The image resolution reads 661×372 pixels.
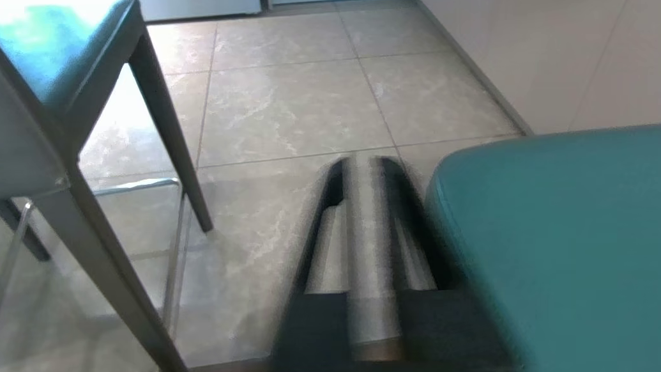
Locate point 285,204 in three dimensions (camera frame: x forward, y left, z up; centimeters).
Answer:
(110.0, 12.1, -5.0)

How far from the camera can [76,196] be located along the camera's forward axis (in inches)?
16.44

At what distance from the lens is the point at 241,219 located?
42.02 inches

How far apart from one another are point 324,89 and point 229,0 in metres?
0.823

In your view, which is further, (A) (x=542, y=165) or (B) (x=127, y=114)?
(B) (x=127, y=114)

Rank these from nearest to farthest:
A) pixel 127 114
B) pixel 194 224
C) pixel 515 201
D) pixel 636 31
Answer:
1. pixel 515 201
2. pixel 636 31
3. pixel 194 224
4. pixel 127 114

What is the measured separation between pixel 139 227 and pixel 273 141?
0.463m

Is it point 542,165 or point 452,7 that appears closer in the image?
point 542,165

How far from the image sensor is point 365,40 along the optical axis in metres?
1.710

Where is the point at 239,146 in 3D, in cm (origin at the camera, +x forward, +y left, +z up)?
(127.9, 28.1, 12.5)

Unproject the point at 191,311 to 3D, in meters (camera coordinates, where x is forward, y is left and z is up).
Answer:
(0.884, 0.299, -0.270)

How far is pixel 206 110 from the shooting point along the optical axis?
55.59 inches

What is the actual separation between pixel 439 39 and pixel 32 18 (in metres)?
1.505

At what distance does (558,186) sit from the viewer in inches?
9.77

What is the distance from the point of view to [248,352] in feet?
2.678

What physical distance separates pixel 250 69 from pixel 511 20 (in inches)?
36.94

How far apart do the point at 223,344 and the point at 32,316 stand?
1.396ft

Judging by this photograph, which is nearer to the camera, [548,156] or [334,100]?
[548,156]

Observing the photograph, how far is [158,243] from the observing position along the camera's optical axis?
3.305ft

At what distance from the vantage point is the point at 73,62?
46.6 cm

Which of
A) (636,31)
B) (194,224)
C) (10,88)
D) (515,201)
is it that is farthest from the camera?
(194,224)

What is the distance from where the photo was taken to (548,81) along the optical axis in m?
1.022

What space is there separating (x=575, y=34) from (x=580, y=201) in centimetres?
85.1
